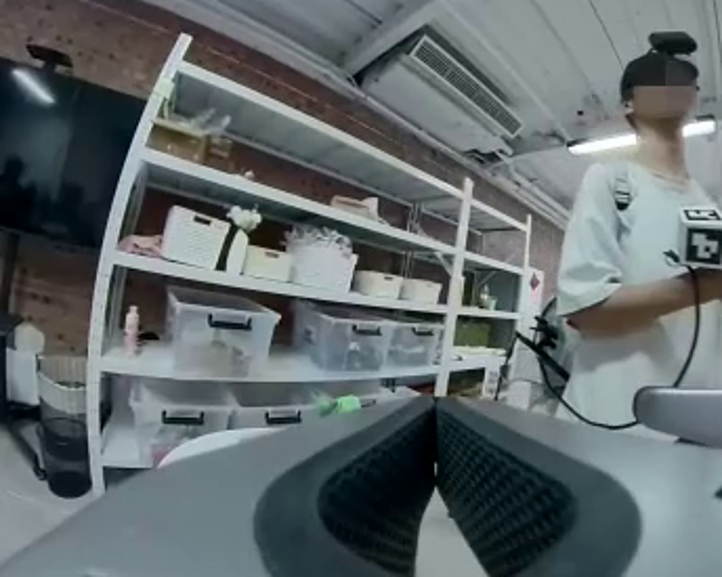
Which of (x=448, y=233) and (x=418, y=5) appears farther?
(x=448, y=233)

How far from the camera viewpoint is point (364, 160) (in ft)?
6.28

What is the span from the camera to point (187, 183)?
1518mm

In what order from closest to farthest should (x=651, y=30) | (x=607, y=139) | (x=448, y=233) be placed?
(x=651, y=30), (x=607, y=139), (x=448, y=233)

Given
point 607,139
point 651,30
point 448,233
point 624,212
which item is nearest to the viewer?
point 624,212

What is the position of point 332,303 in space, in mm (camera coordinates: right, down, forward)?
(-206, 107, 2338)

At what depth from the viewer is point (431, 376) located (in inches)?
106.52

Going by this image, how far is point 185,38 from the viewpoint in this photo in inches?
44.05

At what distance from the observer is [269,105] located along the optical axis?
4.548ft

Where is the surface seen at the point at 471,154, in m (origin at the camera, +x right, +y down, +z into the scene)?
(1.122, -1.400, 2.965)

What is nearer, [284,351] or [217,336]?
[217,336]

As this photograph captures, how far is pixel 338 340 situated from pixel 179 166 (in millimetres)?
1101

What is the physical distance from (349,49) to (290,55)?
0.57 meters

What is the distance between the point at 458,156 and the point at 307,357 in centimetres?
234.2

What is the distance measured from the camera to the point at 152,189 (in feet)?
5.51

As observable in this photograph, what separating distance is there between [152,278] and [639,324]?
7.100 ft

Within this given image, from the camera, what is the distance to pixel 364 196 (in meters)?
2.45

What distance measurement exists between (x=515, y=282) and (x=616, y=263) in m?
2.62

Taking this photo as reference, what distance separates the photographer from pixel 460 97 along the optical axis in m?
2.14

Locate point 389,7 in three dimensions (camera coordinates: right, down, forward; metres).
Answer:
(0.110, -1.885, 1.653)

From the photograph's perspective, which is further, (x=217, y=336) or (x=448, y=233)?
(x=448, y=233)

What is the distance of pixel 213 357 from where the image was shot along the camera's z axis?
1259 millimetres

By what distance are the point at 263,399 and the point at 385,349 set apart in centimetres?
70.4
